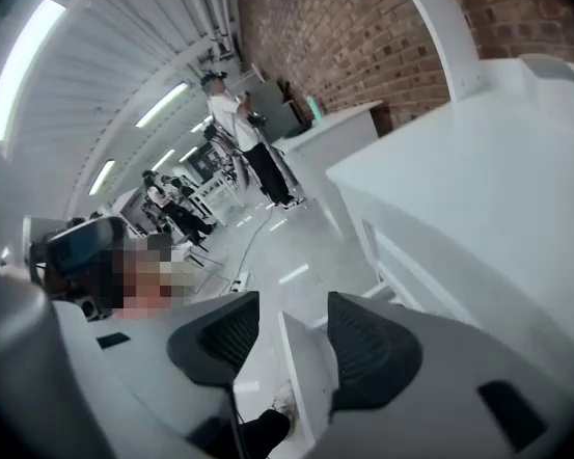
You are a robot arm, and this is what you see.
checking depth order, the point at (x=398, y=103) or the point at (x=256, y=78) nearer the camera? The point at (x=398, y=103).
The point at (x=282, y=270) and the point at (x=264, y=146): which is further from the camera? The point at (x=264, y=146).
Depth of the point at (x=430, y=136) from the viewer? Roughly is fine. 151 mm.
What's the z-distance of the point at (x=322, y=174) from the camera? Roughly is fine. 815 mm.
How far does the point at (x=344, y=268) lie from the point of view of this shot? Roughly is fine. 1007 mm.
